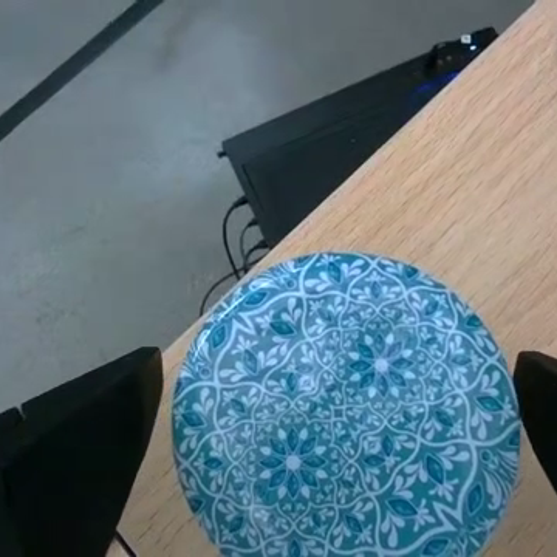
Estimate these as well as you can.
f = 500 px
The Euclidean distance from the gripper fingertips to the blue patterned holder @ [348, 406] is 3 centimeters.
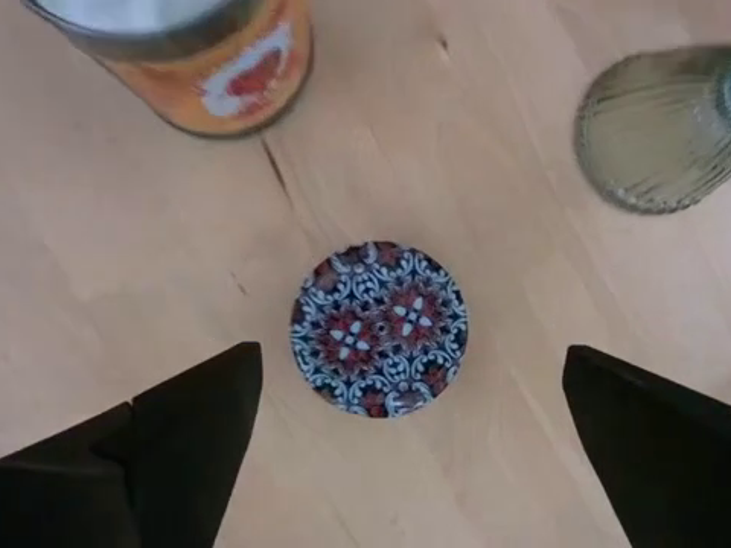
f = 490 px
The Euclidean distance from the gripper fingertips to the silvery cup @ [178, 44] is 10 centimeters.
